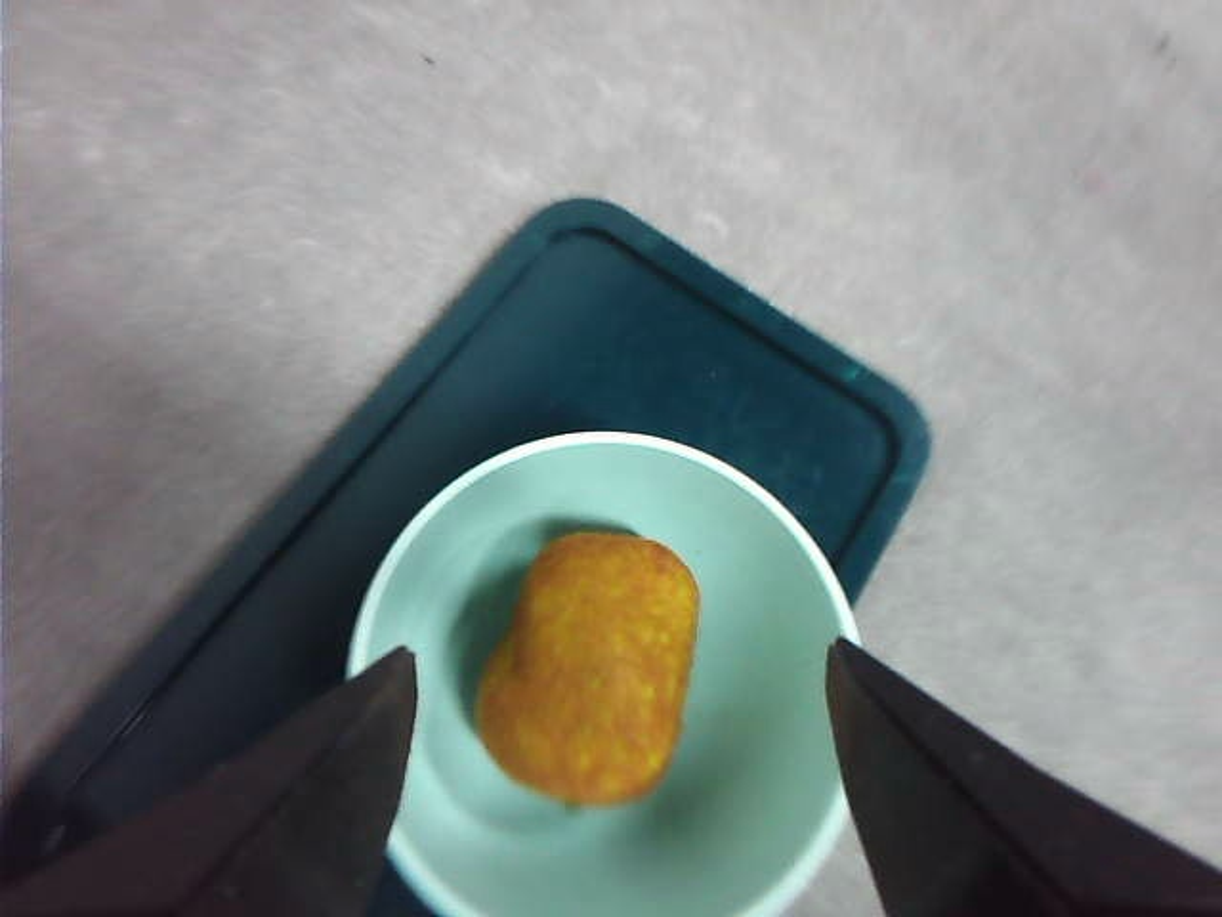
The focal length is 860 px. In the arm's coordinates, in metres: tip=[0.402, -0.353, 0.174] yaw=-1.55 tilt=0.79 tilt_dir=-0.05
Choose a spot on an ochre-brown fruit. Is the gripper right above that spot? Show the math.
Ochre-brown fruit: pixel (589, 665)
Going straight down, the gripper lands at: (603, 743)
Offset right in the image ~ -0.004 m
Offset up in the image ~ 0.017 m
Image right, in the arm's axes = (cos(yaw), sin(yaw)) = (cos(-1.55), sin(-1.55)) = (0.021, -1.000)
Image up, in the arm's axes = (-sin(yaw), cos(yaw)) = (1.000, 0.021)
Move = offset right * image right + offset up * image up = -0.004 * (0.021, -1.000) + 0.017 * (1.000, 0.021) = (0.017, 0.004) m
Goal = tip + move = (0.402, -0.353) + (0.017, 0.004) = (0.419, -0.349) m
Distance to move = sqrt(0.017**2 + 0.004**2) = 0.017 m
Lined up (within 0.02 m)? 0.017 < 0.02, so yes
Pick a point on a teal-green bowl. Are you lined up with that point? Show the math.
Teal-green bowl: pixel (774, 633)
Going straight down, the gripper lands at: (603, 743)
Offset right in the image ~ 0.047 m
Offset up in the image ~ 0.030 m
Image right, in the arm's axes = (cos(yaw), sin(yaw)) = (cos(-1.55), sin(-1.55)) = (0.021, -1.000)
Image up, in the arm's axes = (-sin(yaw), cos(yaw)) = (1.000, 0.021)
Move = offset right * image right + offset up * image up = 0.047 * (0.021, -1.000) + 0.030 * (1.000, 0.021) = (0.031, -0.046) m
Goal = tip + move = (0.402, -0.353) + (0.031, -0.046) = (0.433, -0.399) m
Distance to move = sqrt(0.031**2 + (-0.046)**2) = 0.055 m
Lined up (within 0.02 m)? 0.055 >= 0.02, so no
